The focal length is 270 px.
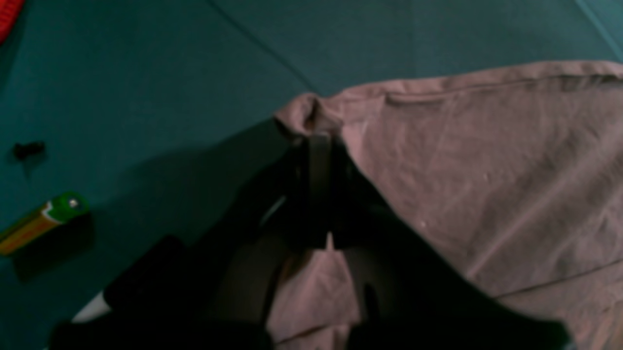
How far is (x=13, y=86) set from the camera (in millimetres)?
133

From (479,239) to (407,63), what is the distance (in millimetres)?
120

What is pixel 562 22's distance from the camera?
0.542 ft

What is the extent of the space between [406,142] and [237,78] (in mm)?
104

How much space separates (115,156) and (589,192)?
298 mm

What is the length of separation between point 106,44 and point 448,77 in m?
0.19

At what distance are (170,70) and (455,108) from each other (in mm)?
165

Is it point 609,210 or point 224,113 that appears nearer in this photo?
point 224,113

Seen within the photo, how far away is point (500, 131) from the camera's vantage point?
0.17 m

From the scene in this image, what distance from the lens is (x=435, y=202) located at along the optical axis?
164 mm

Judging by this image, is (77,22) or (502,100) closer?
(77,22)

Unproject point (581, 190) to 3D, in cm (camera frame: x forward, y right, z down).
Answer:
(17.6, 18.0, 0.9)

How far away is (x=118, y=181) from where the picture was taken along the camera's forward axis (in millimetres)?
143

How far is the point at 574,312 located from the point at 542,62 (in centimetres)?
17.3

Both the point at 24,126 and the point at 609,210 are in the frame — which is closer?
the point at 24,126

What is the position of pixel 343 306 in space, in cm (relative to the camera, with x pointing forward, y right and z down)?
(15.5, 1.6, 7.5)

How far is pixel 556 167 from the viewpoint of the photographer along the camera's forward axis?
0.565 feet

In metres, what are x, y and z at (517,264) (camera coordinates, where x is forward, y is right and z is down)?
(0.175, 0.134, 0.058)

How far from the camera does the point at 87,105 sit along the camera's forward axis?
0.14 metres

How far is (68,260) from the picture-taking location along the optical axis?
0.14 m

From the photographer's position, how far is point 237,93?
0.15 meters
